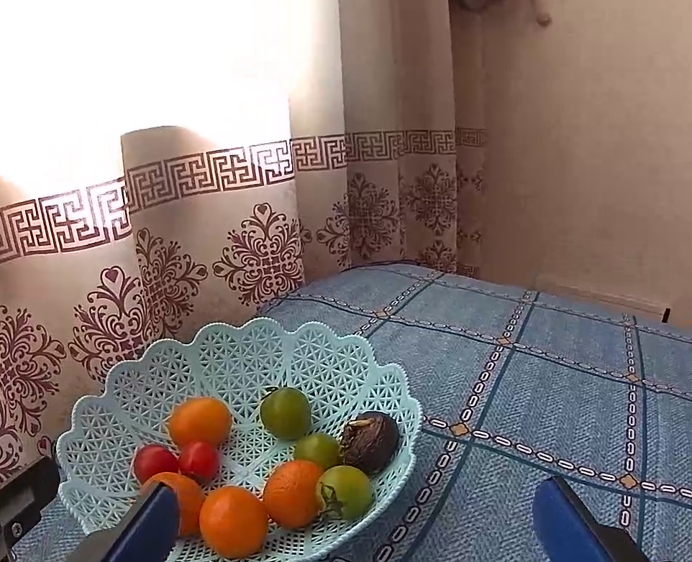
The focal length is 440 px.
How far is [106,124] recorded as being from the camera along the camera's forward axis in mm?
303

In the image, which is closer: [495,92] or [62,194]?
[62,194]

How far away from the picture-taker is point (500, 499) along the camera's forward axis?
0.23m

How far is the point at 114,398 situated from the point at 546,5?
1275mm

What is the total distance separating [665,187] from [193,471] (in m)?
1.22

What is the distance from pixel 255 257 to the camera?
52.2cm

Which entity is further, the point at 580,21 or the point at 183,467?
the point at 580,21

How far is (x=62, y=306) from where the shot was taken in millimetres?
335

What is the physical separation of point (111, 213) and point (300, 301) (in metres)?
0.23

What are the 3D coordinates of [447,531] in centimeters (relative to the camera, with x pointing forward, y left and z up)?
(21.3, -5.7, -13.7)

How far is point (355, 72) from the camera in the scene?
0.63m

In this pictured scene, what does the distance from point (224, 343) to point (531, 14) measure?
46.13 inches

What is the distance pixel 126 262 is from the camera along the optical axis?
33.7 centimetres

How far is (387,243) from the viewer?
2.503 ft

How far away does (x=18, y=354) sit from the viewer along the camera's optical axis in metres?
0.34

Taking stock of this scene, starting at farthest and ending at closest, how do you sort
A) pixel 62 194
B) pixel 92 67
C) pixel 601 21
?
1. pixel 601 21
2. pixel 92 67
3. pixel 62 194

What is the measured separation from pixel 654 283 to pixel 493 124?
625 millimetres

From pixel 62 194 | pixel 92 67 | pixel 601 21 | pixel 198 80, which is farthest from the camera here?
pixel 601 21

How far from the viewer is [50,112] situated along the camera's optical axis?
11.23 inches

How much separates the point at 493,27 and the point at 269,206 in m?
0.95

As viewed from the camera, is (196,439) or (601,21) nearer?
(196,439)

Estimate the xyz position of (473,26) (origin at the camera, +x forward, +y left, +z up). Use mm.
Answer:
(1030, -332, 708)

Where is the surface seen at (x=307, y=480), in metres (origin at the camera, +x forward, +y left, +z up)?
(0.214, 0.021, -0.103)
